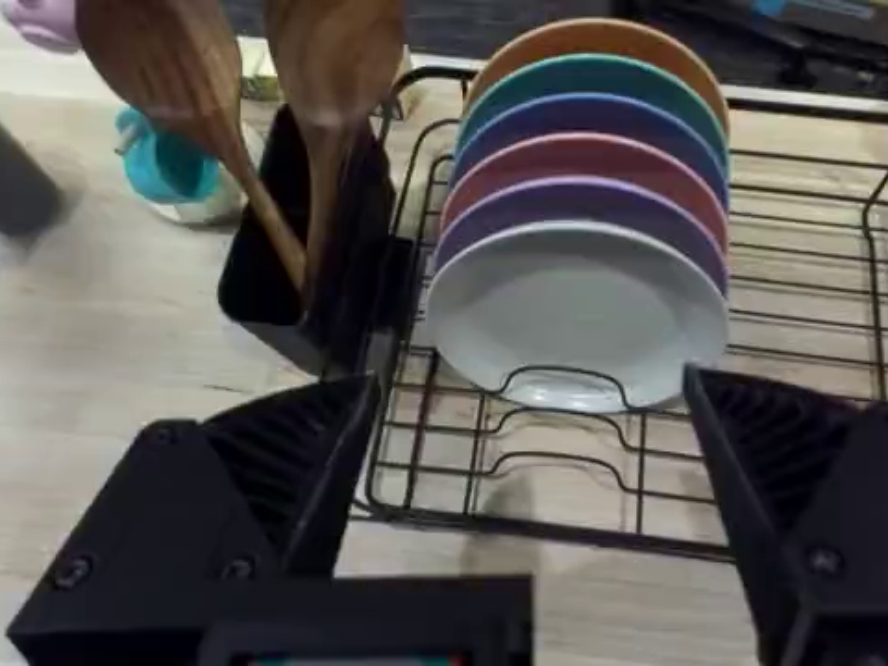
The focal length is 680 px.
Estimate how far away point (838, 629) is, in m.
0.105
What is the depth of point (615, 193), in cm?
33.9
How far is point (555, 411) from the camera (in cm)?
46.5
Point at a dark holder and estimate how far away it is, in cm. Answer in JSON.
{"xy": [315, 332], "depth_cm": 37.2}
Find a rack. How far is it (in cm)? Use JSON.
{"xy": [874, 320], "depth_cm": 49.1}
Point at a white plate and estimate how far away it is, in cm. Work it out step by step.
Pixel: (574, 295)
Endpoints: (428, 316), (726, 316)
Apparent span = 726 - 428 = 298 px
True span ≈ 17.0 cm
Depth = focal length * true span / apparent span = 680 * 17.0 / 298 = 38.8 cm
